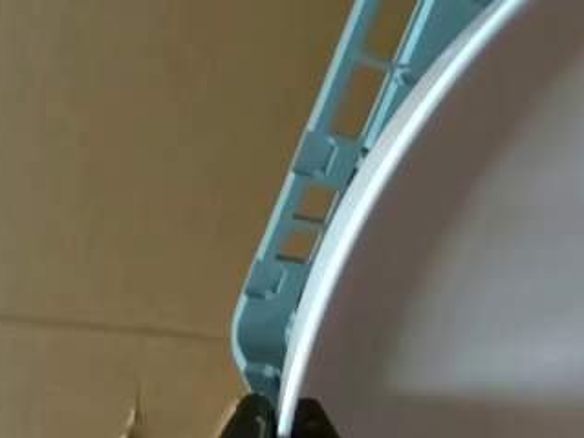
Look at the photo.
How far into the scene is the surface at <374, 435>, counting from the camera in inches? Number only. 4.4
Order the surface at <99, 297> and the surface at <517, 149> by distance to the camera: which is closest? surface at <517, 149>
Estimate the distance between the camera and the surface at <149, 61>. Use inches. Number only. 15.9
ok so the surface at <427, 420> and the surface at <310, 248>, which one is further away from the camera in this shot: surface at <310, 248>
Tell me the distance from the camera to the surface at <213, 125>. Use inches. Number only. 17.5
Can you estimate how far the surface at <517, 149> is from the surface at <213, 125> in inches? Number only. 13.9
